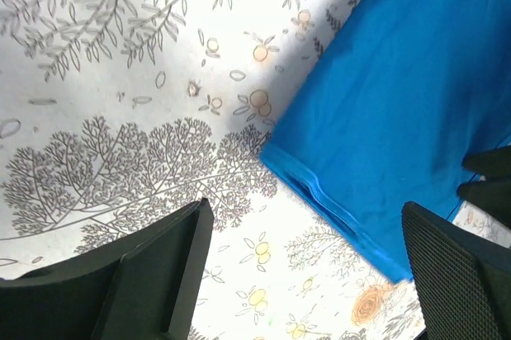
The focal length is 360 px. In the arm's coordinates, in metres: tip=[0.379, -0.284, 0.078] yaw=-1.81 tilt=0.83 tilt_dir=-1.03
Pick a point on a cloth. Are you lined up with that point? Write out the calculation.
Cloth: at (432, 47)
Spot straight below the gripper: (234, 164)
Error right in the picture ≈ 0.162 m
Error up in the picture ≈ 0.061 m
Picture right, in the arm's axes = (cos(yaw), sin(yaw)) = (cos(-1.81), sin(-1.81)) = (-0.237, -0.972)
Picture up, in the arm's axes = (-sin(yaw), cos(yaw)) = (0.972, -0.237)
Move = error right · picture right + error up · picture up = 0.162 · (-0.237, -0.972) + 0.061 · (0.972, -0.237) = (0.021, -0.172) m
Goal = tip + move = (0.379, -0.284) + (0.021, -0.172) = (0.400, -0.456) m
Length of the move = √(0.021² + (-0.172)²) = 0.173 m
Lined up (within 0.02 m)? 0.173 ≥ 0.02, so no
